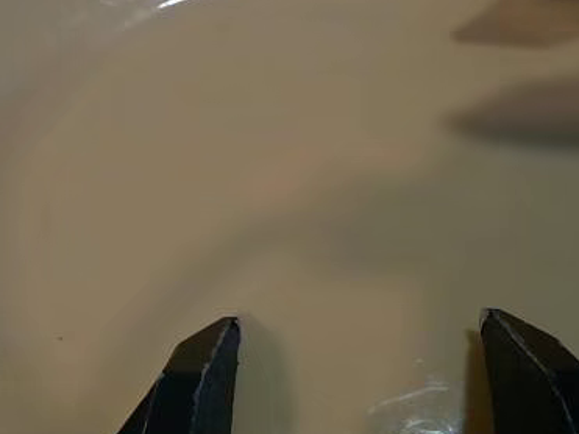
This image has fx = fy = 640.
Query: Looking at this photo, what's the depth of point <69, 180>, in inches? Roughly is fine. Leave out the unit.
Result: 5
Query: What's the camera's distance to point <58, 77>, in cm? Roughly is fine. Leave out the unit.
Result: 15
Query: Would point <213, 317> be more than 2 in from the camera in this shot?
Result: Yes
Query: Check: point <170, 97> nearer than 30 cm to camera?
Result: Yes
